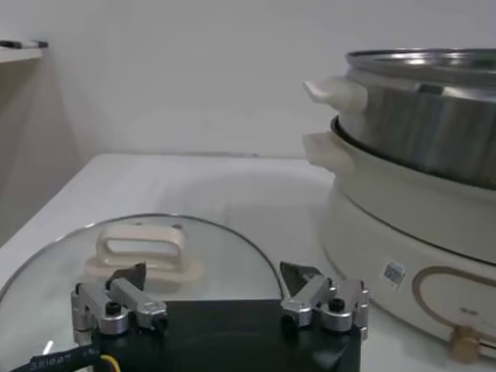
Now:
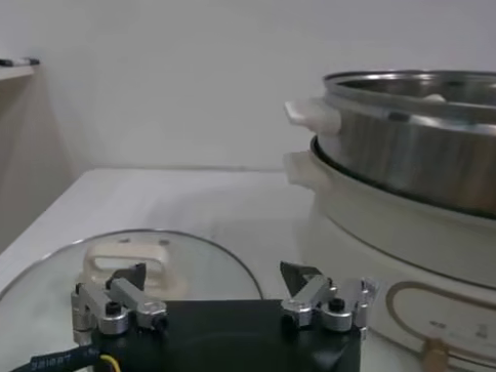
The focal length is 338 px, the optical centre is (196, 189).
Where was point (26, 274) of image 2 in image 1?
[37, 257]
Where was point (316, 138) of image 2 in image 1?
[337, 119]
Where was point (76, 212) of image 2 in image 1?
[86, 196]
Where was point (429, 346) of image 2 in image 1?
[459, 335]
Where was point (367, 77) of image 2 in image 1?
[392, 56]
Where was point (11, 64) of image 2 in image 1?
[20, 46]
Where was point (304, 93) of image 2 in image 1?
[320, 76]
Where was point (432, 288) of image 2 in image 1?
[463, 273]
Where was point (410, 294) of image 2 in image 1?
[439, 280]
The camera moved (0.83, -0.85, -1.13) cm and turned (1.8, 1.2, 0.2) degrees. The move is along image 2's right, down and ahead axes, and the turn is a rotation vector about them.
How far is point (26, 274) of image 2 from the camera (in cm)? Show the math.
Match in image 1: (37, 257)
Lens distortion: small
Corrected for the turn = (37, 257) rotated by (-1.8, -1.2, -0.2) degrees = (27, 269)
Parallax in y = 269 − 274 = -5 px, too small to triangulate
Depth ≈ 40.0 cm
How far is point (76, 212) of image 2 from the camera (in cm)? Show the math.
Match in image 1: (86, 196)
Lens distortion: small
Corrected for the turn = (86, 196) rotated by (-1.8, -1.2, -0.2) degrees = (78, 207)
Parallax in y = 207 − 212 = -5 px, too small to triangulate
Depth ≈ 54.5 cm
